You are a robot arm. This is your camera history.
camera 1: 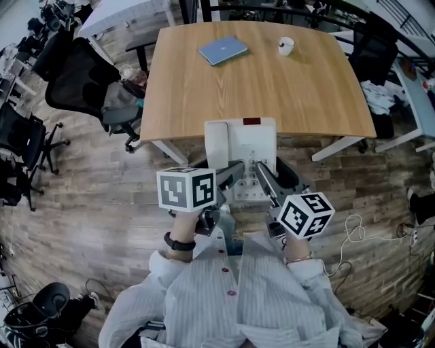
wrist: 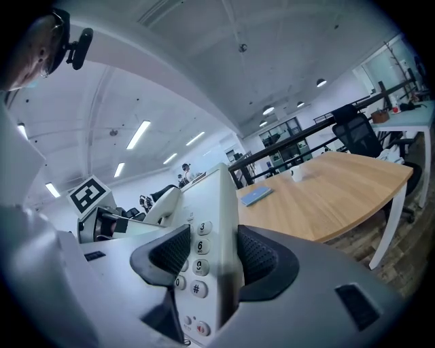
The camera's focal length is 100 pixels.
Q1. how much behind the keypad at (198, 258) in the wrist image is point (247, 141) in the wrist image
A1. About 19.8 feet further away.

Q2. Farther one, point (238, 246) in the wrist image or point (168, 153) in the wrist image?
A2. The farther one is point (168, 153) in the wrist image.

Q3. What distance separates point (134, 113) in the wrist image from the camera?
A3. The depth is 7.4 feet.

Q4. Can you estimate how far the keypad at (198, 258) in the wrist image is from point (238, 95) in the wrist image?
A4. It's about 15.1 feet.

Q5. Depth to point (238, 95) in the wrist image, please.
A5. 10.9 feet, roughly.

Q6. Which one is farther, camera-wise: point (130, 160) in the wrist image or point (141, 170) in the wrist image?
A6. Point (141, 170) in the wrist image is farther.

